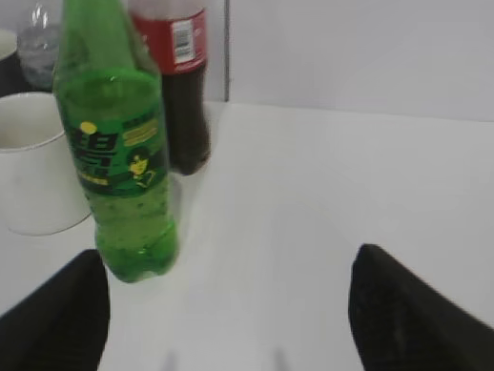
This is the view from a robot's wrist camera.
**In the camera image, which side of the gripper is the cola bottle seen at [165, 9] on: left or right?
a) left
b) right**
a) left

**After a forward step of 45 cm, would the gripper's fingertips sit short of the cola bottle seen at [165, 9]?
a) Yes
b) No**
b) No

